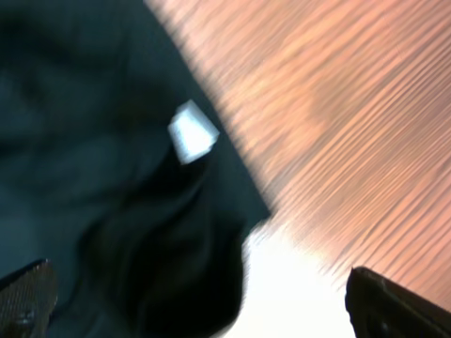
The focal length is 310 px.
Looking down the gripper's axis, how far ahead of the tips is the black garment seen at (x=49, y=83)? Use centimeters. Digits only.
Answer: 13.0
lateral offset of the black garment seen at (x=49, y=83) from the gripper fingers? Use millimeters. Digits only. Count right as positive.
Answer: -100
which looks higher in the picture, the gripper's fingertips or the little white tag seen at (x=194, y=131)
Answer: the little white tag seen at (x=194, y=131)
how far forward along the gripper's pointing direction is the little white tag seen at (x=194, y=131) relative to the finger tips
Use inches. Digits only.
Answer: 5.4
